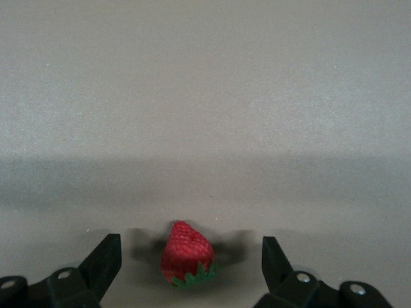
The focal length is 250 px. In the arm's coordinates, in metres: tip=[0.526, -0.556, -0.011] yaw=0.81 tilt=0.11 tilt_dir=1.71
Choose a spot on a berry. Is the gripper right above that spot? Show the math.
Berry: at (187, 254)
Spot straight below the gripper: (191, 250)
Offset right in the picture ≈ -0.003 m
Offset up in the picture ≈ 0.009 m
Picture right, in the arm's axes = (cos(yaw), sin(yaw)) = (cos(0.81), sin(0.81)) = (0.689, 0.724)
Picture up, in the arm's axes = (-sin(yaw), cos(yaw)) = (-0.724, 0.689)
Move = offset right * picture right + offset up * picture up = -0.003 * (0.689, 0.724) + 0.009 * (-0.724, 0.689) = (-0.009, 0.004) m
New position = tip + move = (0.526, -0.556) + (-0.009, 0.004) = (0.517, -0.552) m
Length of the move = sqrt((-0.009)^2 + 0.004^2) = 0.010 m
Lined up (within 0.02 m)? 0.010 < 0.02, so yes
